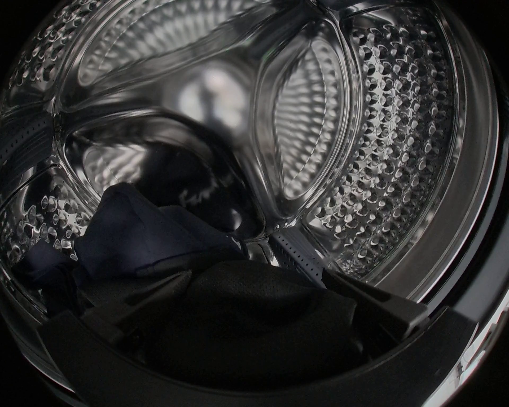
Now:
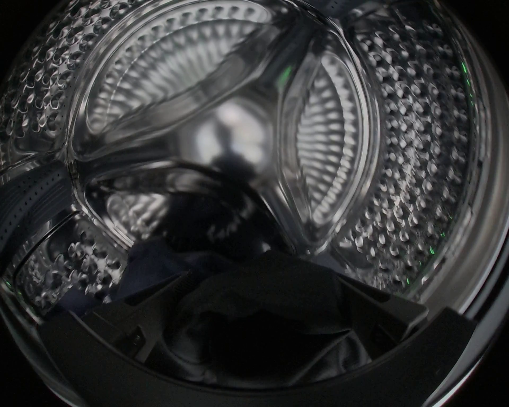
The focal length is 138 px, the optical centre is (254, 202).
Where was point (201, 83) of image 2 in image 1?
[191, 45]
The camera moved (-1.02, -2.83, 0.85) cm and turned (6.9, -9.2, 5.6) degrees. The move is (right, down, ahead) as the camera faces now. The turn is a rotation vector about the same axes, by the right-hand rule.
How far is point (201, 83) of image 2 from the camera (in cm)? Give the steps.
Same point in image 1: (191, 45)
Lens distortion: too large to triangulate
Estimated depth ≈ 9.5 cm
